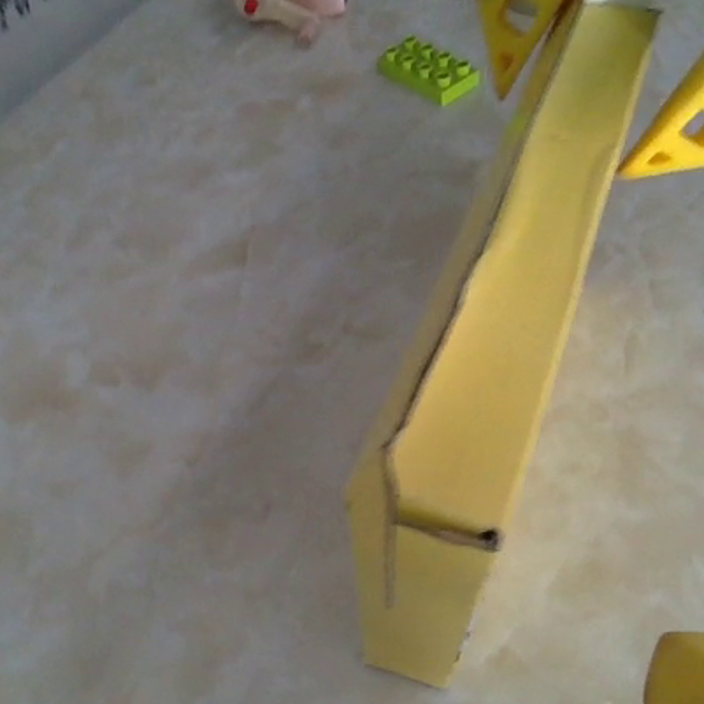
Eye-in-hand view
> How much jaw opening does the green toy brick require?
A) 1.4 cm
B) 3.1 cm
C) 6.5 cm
B)
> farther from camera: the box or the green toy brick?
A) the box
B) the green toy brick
B)
